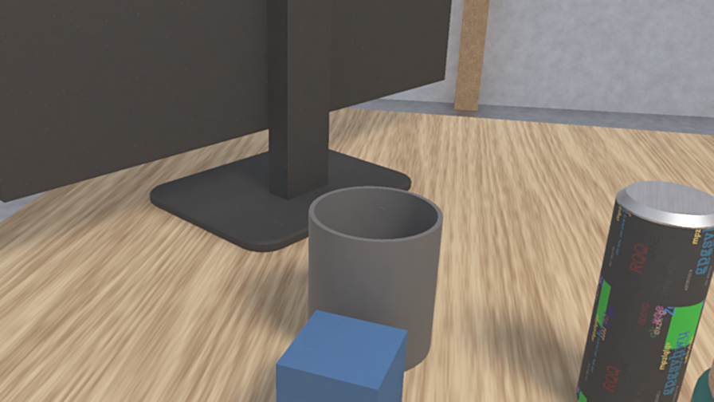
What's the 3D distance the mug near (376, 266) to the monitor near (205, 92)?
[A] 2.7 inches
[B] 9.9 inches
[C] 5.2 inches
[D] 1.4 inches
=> [B]
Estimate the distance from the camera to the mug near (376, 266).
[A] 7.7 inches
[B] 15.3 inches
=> [B]
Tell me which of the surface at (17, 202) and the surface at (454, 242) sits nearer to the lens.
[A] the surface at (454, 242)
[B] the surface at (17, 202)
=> [A]
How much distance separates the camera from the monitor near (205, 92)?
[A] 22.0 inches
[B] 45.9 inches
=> [A]
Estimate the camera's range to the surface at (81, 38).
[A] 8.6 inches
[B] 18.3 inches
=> [B]
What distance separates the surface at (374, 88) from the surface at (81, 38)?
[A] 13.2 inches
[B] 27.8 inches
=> [A]
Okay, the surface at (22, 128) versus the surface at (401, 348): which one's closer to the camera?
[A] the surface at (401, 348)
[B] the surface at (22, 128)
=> [A]
